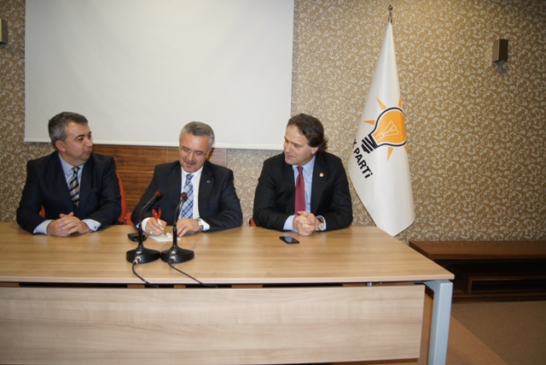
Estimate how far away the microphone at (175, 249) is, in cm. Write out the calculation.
Edge pixels: (181, 194), (189, 260)
Actual size parallel to the image plane ≈ 26.0 cm
Size in the image = √((189 - 181)² + (260 - 194)²) = 66 px
Focal length ≈ 410 px
Depth = focal length × actual size / size in the image = 410 × 26.0 / 66 = 161.5 cm
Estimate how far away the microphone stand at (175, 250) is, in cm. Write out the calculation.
Edge pixels: (181, 193), (190, 260)
Actual size parallel to the image plane ≈ 26.2 cm
Size in the image = √((190 - 181)² + (260 - 193)²) = 68 px
Depth = focal length × actual size / size in the image = 410 × 26.2 / 68 = 158.0 cm
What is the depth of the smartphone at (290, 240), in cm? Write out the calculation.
Edge pixels: (279, 238), (298, 240)
Actual size parallel to the image plane ≈ 9.0 cm
Size in the image = √((298 - 279)² + (240 - 238)²) = 19 px
Depth = focal length × actual size / size in the image = 410 × 9.0 / 19 = 194.2 cm
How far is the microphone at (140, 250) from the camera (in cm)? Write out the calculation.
Edge pixels: (155, 192), (153, 261)
Actual size parallel to the image plane ≈ 26.4 cm
Size in the image = √((155 - 153)² + (261 - 192)²) = 69 px
Depth = focal length × actual size / size in the image = 410 × 26.4 / 69 = 156.9 cm
